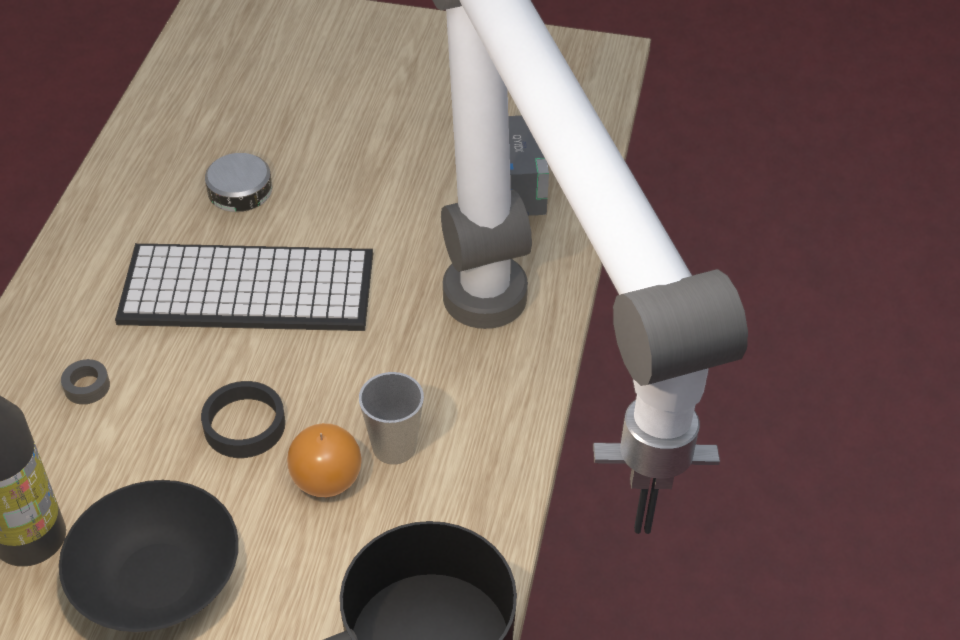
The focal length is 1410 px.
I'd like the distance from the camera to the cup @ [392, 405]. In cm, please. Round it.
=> 157 cm.
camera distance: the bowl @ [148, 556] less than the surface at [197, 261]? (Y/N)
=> Y.
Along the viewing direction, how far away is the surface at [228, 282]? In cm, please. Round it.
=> 173 cm.
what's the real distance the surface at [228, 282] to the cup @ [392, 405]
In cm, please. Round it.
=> 30 cm.
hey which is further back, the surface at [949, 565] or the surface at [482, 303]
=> The surface at [949, 565].
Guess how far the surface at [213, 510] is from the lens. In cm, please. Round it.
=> 148 cm.
